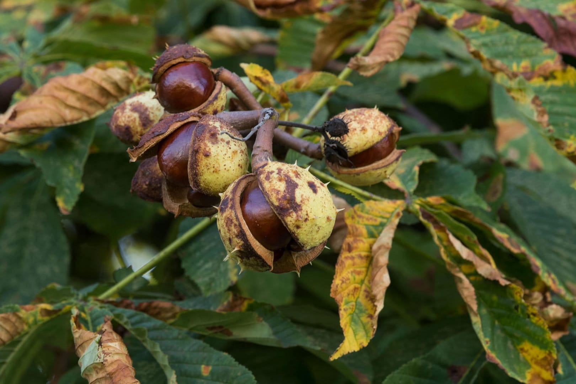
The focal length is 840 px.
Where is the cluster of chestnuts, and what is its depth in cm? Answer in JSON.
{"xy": [227, 153], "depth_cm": 36.5}
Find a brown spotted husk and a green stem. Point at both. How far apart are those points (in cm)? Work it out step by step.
Brown spotted husk: pixel (288, 208), depth ≈ 34.7 cm
Green stem: pixel (342, 76), depth ≈ 50.9 cm
Gap in the image plane ≈ 8.4 cm
Depth gap = 50.9 − 34.7 = 16.2 cm
Distance = √(gap in the image plane² + depth gap²) = √(8.4² + 16.2²) = 18.2 cm
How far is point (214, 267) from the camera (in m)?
0.48
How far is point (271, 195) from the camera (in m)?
0.35
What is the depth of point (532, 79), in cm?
48.6
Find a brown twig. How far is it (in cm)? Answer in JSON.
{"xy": [256, 105], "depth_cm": 40.3}
